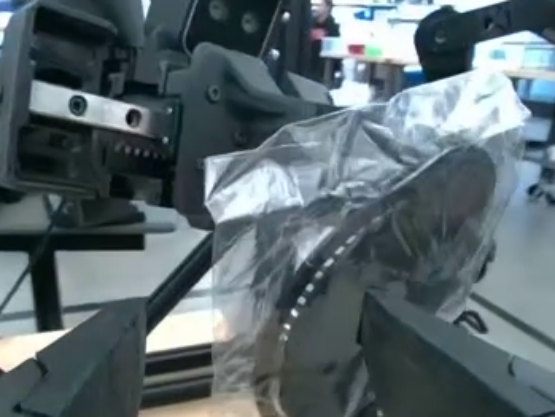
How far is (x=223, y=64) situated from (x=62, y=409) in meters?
0.139

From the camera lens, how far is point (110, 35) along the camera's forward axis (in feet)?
0.548

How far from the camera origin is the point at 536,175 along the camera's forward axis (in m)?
4.017

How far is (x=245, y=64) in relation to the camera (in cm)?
18.4

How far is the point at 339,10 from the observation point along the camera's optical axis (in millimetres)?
4970

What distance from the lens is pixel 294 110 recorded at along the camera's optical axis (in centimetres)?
18.3

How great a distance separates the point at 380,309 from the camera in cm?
10.0

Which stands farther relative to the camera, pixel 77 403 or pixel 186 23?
pixel 186 23

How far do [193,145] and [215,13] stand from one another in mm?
69

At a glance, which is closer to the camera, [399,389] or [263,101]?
[399,389]

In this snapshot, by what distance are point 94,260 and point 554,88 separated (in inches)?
129.15

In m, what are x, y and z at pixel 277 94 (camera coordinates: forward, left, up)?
(0.182, 0.001, 0.039)

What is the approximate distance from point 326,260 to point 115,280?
2.447 m

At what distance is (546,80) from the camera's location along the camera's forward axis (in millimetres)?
3757

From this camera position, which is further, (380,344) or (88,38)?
(88,38)

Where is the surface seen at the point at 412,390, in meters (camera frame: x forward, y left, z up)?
(0.087, -0.022, -0.030)

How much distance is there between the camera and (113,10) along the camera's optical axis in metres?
0.235
